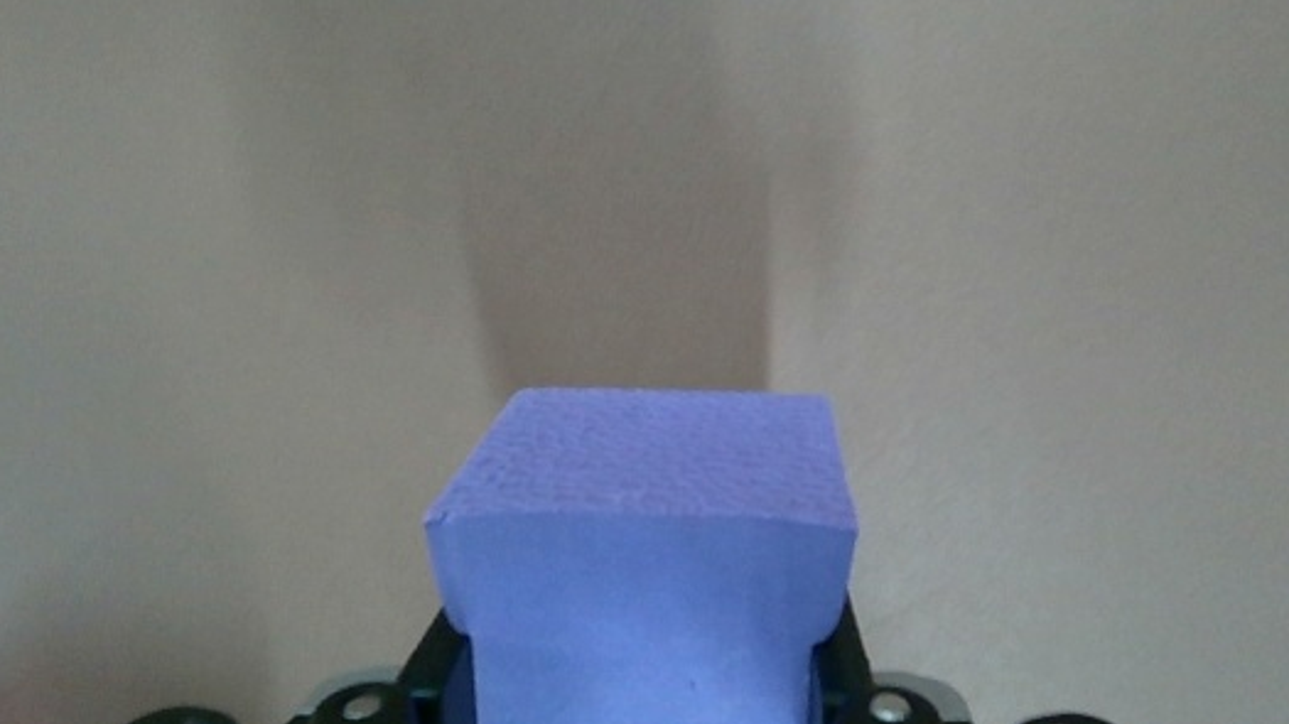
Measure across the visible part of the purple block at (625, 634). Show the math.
Real size ≈ 5.1 cm
Edge pixels: (470, 634), (826, 634)
Size in the image = 826 - 470 = 356 px
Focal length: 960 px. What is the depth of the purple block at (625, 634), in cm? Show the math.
Distance from the camera = focal length · real size / size in the image = 960 · 5.1 / 356 = 13.8 cm
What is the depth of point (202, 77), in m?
0.229
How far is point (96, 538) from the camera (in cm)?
24.9
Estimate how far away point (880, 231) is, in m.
0.228
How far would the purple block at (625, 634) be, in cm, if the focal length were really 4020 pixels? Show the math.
Distance from the camera = focal length · real size / size in the image = 4020 · 5.1 / 356 = 57.6 cm
